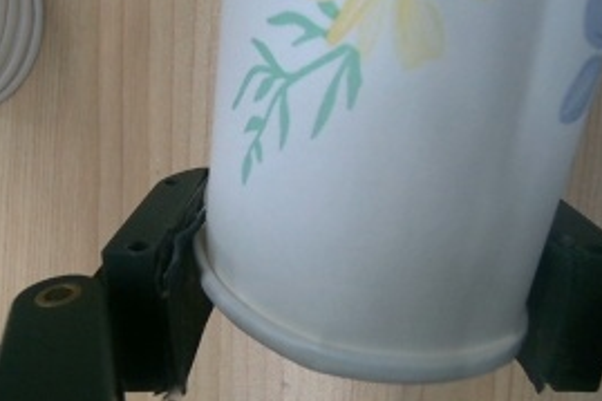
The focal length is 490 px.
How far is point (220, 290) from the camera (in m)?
0.079
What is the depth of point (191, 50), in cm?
16.0
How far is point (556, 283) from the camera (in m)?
0.077
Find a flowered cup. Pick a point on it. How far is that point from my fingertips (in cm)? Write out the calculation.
Where the fingertips would meet: pixel (337, 191), depth: about 10.8 cm
Flowered cup: pixel (412, 52), depth: about 5.5 cm
Forward = object depth - fingertip depth = 5.5 - 10.8 = -5.3 cm
Right of the fingertips: about 0.6 cm
Down from the fingertips: about -1.3 cm
Total distance = sqrt(forward^2 + right^2 + down^2) = sqrt((-5.3)^2 + 0.6^2 + (-1.3)^2) = 5.5 cm
